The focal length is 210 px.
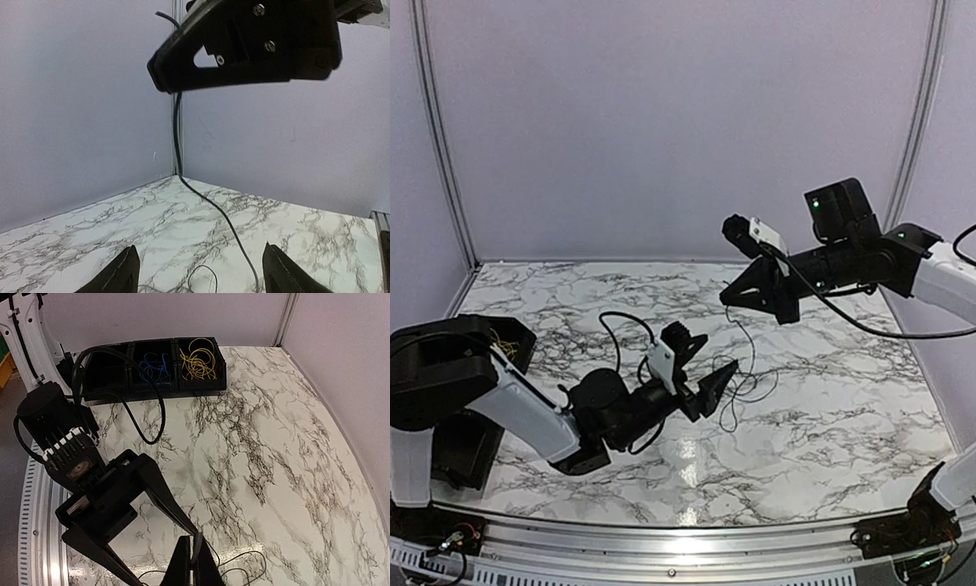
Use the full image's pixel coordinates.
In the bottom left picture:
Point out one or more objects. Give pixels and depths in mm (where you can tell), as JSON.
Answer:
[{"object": "black three-bin tray", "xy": [110, 394], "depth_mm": 489}, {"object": "blue cable", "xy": [163, 367]}]

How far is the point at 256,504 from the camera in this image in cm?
37.9

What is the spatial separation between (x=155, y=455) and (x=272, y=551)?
0.30 metres

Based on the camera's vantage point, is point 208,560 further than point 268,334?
No

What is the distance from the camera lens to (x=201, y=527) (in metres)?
0.35

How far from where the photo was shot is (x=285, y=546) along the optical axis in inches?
12.99

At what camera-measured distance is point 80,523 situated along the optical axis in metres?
0.16

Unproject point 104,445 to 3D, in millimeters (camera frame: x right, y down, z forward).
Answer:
(-191, 17, 441)

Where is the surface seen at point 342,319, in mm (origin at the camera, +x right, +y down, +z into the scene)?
(439, -339, 425)

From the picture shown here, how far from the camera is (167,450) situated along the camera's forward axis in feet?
1.44

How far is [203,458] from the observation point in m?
0.43

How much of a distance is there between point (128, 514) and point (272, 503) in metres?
0.29

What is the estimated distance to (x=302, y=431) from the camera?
487mm

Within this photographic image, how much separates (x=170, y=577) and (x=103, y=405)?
514 mm

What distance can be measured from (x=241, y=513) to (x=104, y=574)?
0.28 m

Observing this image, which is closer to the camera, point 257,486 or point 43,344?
point 43,344

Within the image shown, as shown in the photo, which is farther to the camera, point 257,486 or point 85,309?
point 85,309

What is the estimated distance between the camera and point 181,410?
506 millimetres
